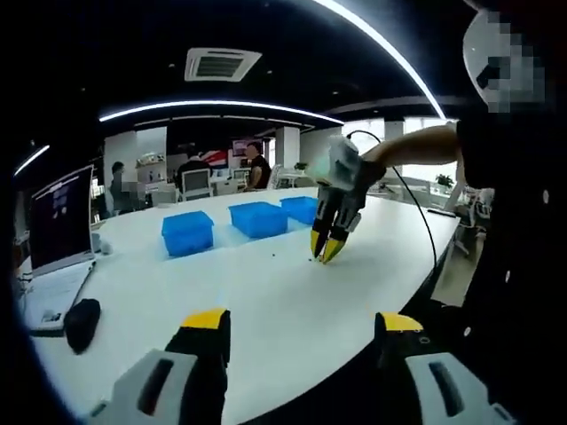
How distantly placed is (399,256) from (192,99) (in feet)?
13.297

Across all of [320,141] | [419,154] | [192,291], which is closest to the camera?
[192,291]

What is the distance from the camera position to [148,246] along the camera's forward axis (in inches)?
15.55

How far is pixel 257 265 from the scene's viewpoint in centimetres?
31.4

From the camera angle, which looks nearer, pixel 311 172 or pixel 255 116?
pixel 311 172

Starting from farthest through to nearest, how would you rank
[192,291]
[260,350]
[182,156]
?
[182,156] > [192,291] > [260,350]

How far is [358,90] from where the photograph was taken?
294.2 centimetres

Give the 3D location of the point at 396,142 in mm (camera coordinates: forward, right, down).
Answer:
(275, 198, -131)

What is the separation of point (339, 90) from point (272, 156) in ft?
9.381

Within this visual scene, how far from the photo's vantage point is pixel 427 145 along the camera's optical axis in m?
0.248

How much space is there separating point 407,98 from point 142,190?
5.665m

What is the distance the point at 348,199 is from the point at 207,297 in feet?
0.855

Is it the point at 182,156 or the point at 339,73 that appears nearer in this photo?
the point at 339,73

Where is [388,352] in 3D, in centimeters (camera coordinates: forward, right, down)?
(5.2, 4.3, 5.8)

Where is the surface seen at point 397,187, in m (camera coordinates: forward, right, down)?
(2.069, 1.455, -0.349)

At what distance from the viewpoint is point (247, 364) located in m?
0.128

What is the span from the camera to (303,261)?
1.074 feet

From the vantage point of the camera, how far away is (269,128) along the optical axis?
529.4 cm

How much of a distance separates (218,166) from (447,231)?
17.381 ft

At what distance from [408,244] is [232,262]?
39.9cm

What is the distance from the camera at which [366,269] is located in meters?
0.287

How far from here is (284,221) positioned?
48.2 cm

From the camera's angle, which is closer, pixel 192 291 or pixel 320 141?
pixel 192 291
